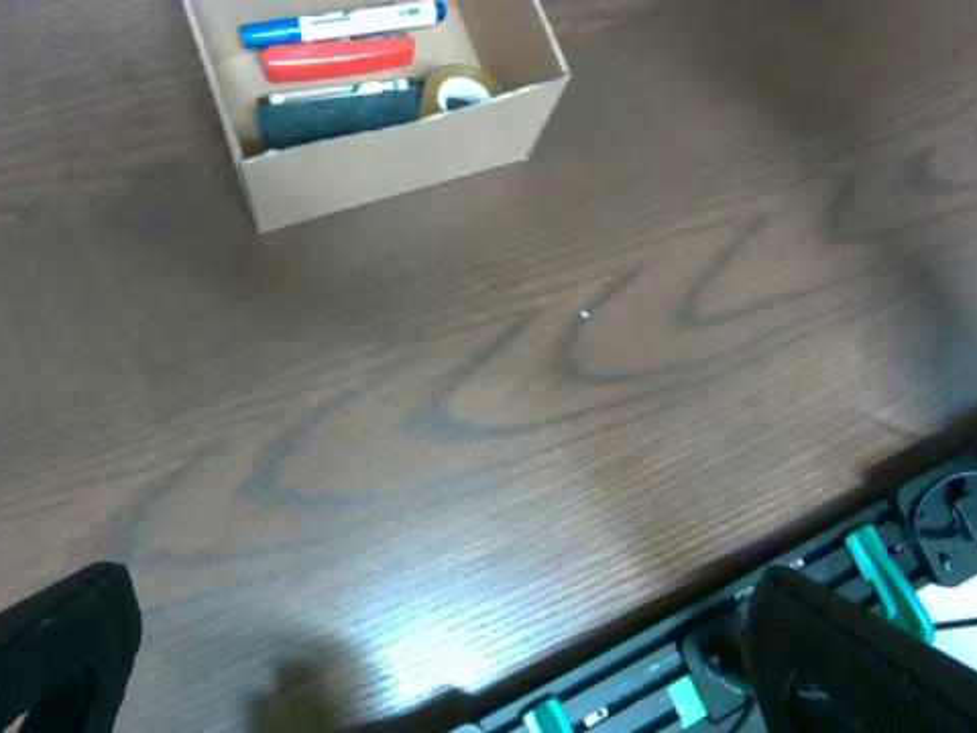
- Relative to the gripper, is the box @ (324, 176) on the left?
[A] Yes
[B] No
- A
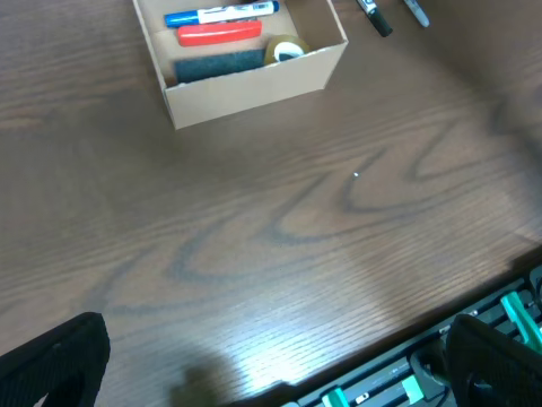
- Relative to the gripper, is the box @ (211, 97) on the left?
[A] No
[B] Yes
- B
